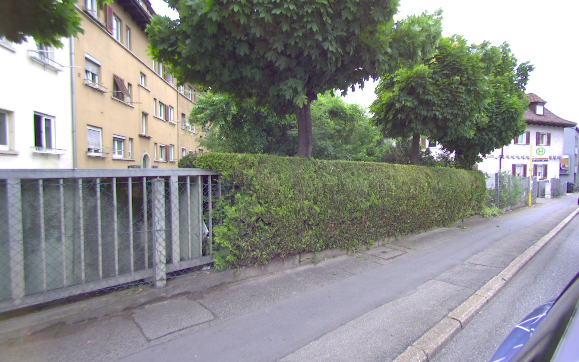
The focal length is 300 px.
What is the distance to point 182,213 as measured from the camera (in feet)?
11.5

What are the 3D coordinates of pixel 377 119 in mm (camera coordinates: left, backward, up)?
(-2603, -8467, 1576)

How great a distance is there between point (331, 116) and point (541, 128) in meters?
26.3

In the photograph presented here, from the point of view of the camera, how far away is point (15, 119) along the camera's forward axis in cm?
903

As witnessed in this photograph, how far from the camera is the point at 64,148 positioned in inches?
444

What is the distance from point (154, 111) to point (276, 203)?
773 inches

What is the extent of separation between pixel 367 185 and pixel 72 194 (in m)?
4.35

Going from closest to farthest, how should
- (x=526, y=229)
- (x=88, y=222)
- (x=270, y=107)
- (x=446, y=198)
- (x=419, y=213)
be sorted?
(x=88, y=222), (x=270, y=107), (x=419, y=213), (x=446, y=198), (x=526, y=229)

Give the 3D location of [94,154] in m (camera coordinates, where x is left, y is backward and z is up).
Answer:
(8.36, -13.09, 0.96)

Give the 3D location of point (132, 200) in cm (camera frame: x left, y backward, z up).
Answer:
(153, -301, -22)

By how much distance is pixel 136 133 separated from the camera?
17611 millimetres

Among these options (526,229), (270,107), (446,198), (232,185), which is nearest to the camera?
(232,185)

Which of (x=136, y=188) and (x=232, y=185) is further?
(x=232, y=185)

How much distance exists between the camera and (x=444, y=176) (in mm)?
7830

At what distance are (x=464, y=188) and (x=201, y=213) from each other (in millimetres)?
8179

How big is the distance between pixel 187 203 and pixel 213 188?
0.36m

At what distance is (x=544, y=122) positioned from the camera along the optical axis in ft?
89.3

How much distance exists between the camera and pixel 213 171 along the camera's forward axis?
3606mm

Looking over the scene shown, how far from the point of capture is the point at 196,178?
141 inches

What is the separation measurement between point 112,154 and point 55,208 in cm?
1392

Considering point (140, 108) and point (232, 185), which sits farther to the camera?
point (140, 108)

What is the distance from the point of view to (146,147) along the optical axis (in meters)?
19.1

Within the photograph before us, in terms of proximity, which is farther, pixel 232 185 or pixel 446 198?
pixel 446 198
